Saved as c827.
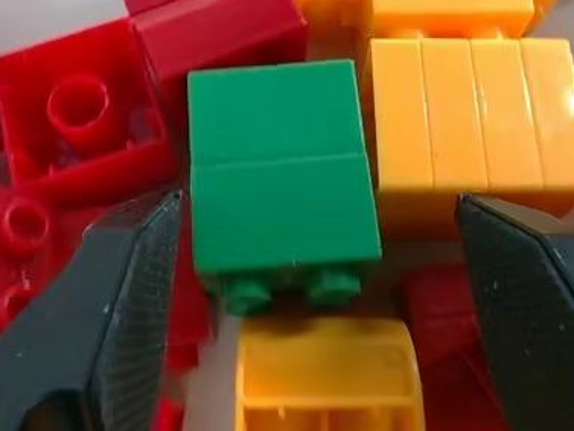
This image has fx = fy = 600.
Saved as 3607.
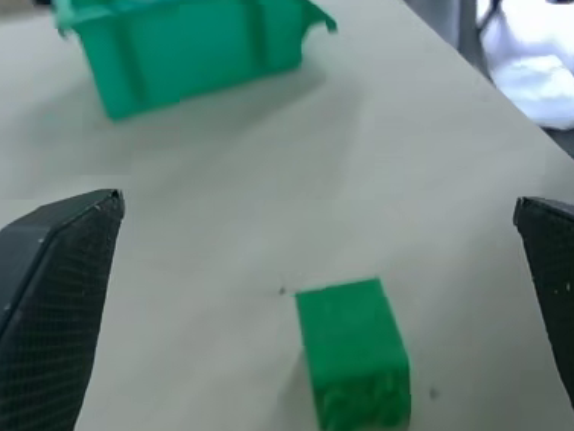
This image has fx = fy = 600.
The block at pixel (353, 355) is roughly 32 mm across.
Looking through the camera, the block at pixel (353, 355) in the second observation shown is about 195 mm away.
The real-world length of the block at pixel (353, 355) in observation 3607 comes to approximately 51 mm.
